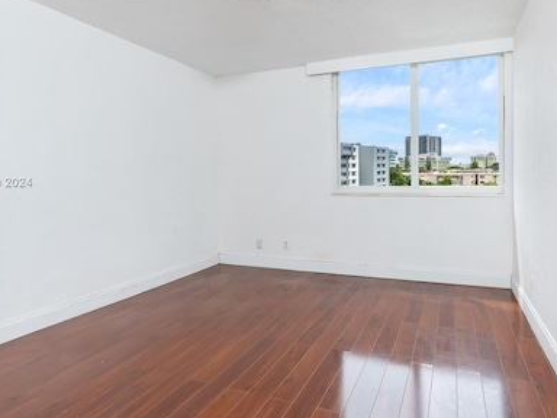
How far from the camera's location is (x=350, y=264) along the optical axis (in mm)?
4202

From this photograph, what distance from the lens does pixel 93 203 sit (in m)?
3.38

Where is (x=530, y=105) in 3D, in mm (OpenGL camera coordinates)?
(1979, 814, -2482)

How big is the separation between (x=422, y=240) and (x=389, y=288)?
67 cm

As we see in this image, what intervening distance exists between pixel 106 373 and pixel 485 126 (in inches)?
156

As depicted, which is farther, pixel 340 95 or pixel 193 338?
pixel 340 95

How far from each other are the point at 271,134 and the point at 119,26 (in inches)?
80.1

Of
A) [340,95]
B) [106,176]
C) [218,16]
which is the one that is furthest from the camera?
[340,95]

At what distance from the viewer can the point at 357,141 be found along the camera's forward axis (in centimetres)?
419

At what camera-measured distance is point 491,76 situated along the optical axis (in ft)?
11.2

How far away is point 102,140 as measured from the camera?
3.42 m

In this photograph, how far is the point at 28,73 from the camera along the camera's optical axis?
9.29 feet

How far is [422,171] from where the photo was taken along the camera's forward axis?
3868mm

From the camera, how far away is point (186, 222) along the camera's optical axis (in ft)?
14.6

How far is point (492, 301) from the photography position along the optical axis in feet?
10.3

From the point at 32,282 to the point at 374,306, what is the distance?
9.20ft

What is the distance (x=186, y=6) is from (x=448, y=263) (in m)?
3.56

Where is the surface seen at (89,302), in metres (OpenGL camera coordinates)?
(-1.65, -0.81, -3.35)

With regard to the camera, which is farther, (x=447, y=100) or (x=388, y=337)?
(x=447, y=100)

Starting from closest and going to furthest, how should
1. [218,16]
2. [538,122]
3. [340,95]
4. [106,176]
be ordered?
[538,122]
[218,16]
[106,176]
[340,95]

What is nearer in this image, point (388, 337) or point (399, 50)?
point (388, 337)

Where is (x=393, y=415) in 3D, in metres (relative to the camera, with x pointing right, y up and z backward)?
(0.58, -1.01, -1.75)

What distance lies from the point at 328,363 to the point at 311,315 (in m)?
0.79
